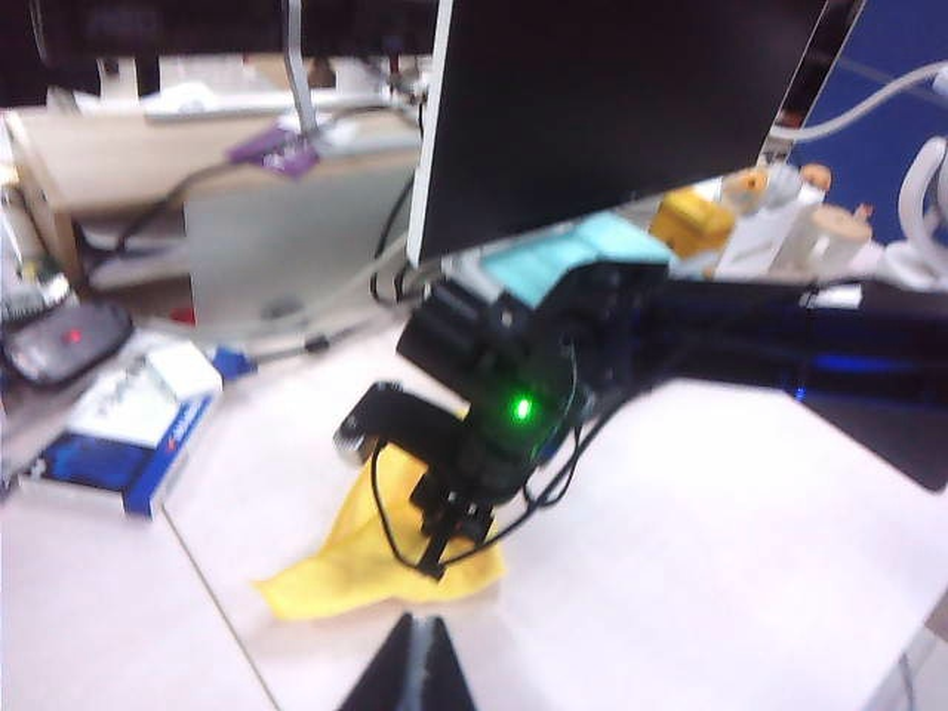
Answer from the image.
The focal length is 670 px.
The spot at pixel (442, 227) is 21 cm above the table.
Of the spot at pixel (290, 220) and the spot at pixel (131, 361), the spot at pixel (290, 220) is higher.
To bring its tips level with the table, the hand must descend 37 cm.
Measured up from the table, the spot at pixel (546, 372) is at 23 cm.
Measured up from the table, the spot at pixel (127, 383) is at 2 cm.
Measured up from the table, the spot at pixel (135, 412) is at 2 cm.
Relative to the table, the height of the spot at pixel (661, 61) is 32 cm.
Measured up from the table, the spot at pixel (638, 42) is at 33 cm.
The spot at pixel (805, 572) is 0 cm above the table.
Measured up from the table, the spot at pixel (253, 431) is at 0 cm.
